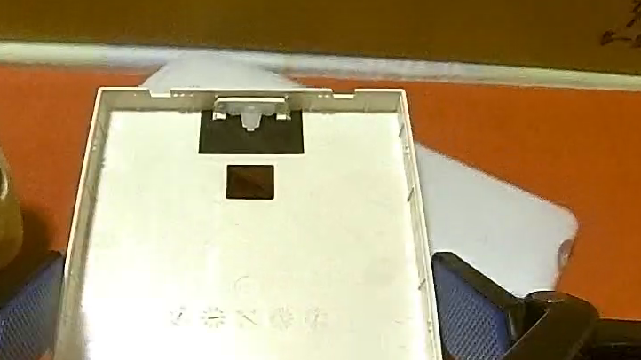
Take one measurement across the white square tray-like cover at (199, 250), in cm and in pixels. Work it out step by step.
Physical size ~ 7.7 cm
Opposite edges: (69, 250), (428, 251)
Size in the image = sqrt((428 - 69)**2 + (251 - 250)**2) = 359 px
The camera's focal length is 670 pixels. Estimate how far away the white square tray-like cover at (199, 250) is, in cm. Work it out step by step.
Distance from the camera = focal length * physical size / size in the image = 670 * 7.7 / 359 = 14.4 cm
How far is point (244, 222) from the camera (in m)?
0.145
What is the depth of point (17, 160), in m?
0.210
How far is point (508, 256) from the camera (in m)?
0.165
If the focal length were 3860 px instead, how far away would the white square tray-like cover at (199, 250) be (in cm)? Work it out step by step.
Distance from the camera = focal length * physical size / size in the image = 3860 * 7.7 / 359 = 82.8 cm
